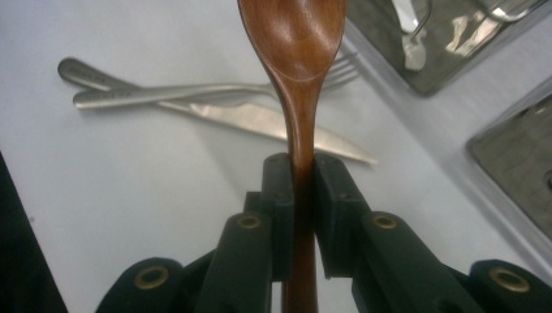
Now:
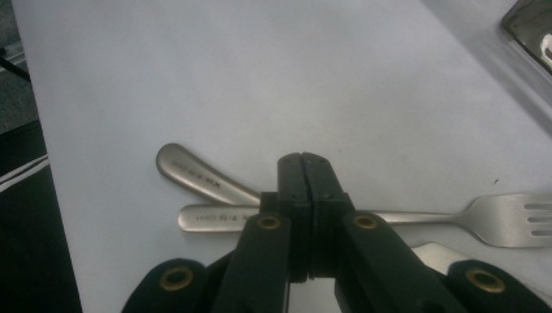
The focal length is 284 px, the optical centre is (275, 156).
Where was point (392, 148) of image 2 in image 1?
[227, 49]
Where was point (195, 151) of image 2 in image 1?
[88, 62]
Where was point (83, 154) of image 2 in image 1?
out of view
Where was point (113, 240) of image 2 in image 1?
[27, 124]
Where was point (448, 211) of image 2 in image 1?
[261, 85]
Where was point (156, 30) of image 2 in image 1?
out of view
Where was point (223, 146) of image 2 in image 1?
[109, 57]
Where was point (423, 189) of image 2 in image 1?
[246, 73]
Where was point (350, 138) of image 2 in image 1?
[199, 46]
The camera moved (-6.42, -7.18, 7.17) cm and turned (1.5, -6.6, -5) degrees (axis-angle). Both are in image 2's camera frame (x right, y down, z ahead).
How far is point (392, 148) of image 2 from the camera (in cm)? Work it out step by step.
Same point in image 1: (227, 49)
Lens distortion: small
Without the rotation = (227, 49) rotated by (-1.5, 6.6, 5) degrees = (269, 56)
Parallax in x = 269 - 392 = -123 px
Pixels from centre = 269 - 275 = -6 px
Depth = (focal length × move right - pixels from centre × move ahead) / parallax = (284 × (-6.42) - (-6) × 7.17) / (-123) = (-1823.28 - (-43.02)) / (-123) = -1780.26 / (-123) = 14.5 cm
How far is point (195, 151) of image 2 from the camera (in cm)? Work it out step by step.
Same point in image 1: (88, 62)
Lens distortion: small
Without the rotation = (88, 62) rotated by (-1.5, 6.6, 5) degrees = (141, 62)
Parallax in y = 62 - 151 = -89 px
Pixels from centre = 62 - 156 = -94 px
Depth = (focal length × move down - pixels from centre × move ahead) / parallax = (284 × (-7.18) - (-94) × 7.17) / (-89) = (-2039.12 - (-673.98)) / (-89) = -1365.14 / (-89) = 15.3 cm
